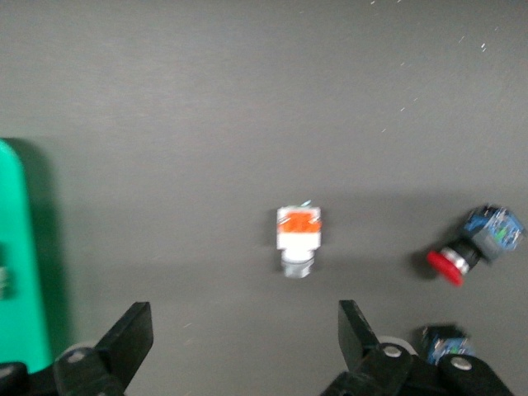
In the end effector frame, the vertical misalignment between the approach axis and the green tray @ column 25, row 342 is 111 mm down.
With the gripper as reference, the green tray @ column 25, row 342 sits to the left.
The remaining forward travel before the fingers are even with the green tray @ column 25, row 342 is 179 mm.
